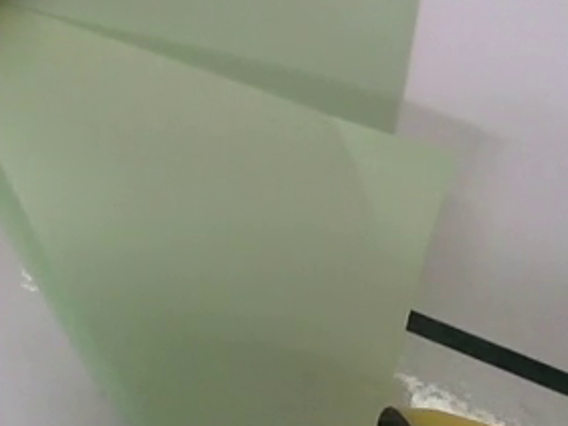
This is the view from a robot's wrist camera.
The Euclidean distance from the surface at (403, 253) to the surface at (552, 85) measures 4cm.
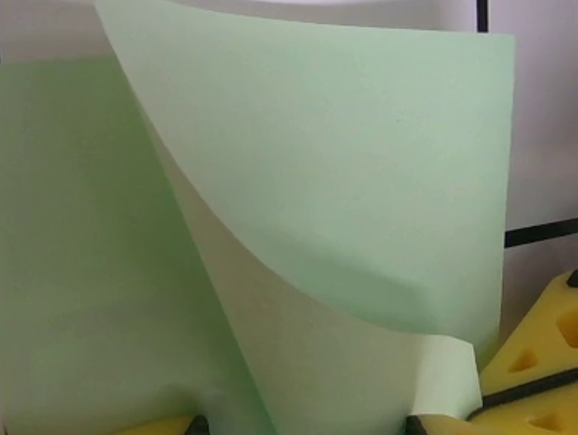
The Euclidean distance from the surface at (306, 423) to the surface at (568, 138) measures 10cm.
